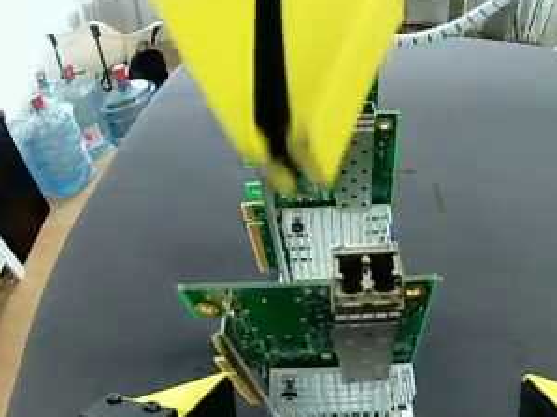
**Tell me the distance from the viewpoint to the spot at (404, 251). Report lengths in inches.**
10.9in

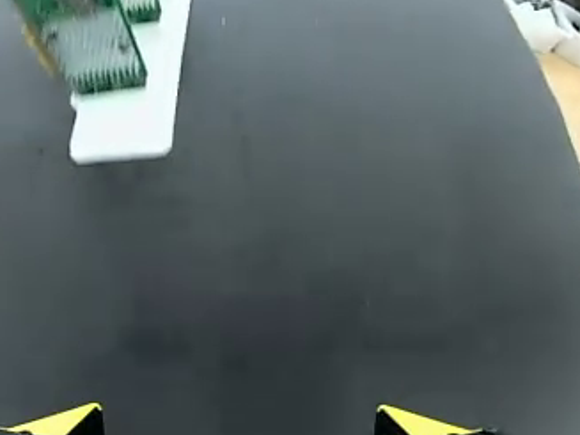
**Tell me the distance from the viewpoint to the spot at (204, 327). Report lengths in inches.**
8.2in

